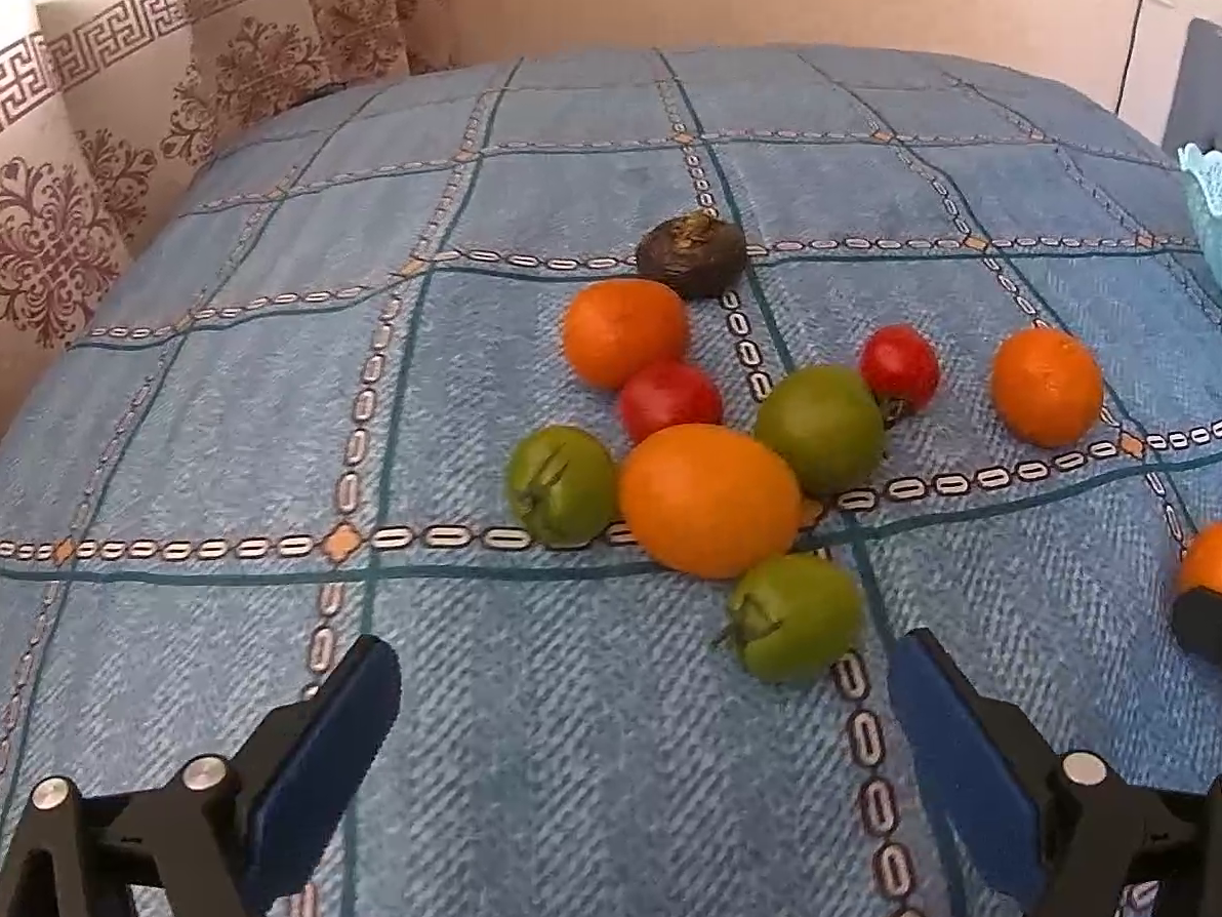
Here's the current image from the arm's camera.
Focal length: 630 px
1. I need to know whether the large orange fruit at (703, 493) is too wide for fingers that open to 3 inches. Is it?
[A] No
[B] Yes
[A]
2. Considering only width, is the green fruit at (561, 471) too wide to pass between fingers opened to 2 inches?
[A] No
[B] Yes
[A]
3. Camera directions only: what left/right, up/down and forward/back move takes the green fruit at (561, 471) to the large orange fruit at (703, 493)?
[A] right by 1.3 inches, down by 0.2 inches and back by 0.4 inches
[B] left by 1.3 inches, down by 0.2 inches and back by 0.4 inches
[A]
